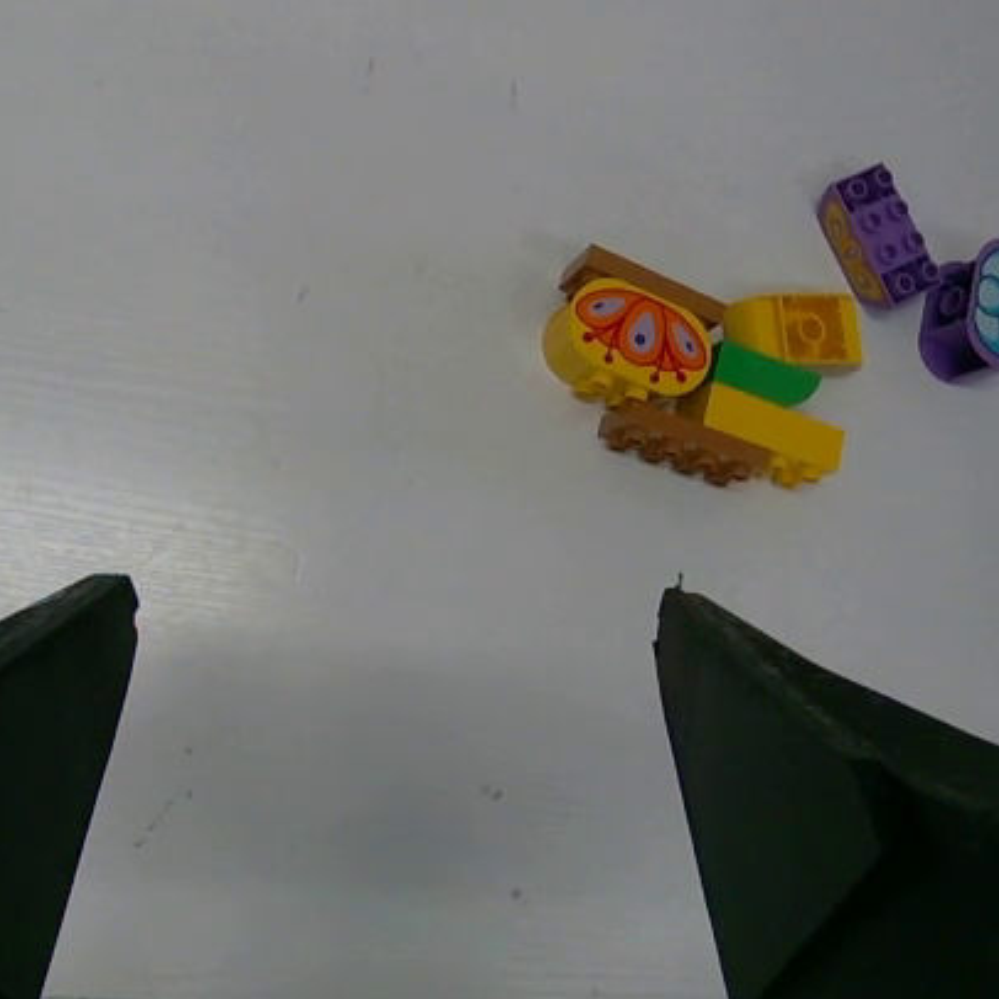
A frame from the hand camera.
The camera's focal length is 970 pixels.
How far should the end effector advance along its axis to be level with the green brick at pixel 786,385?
20.9 cm ahead.
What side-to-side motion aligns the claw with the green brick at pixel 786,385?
It comes to 15.2 cm right.
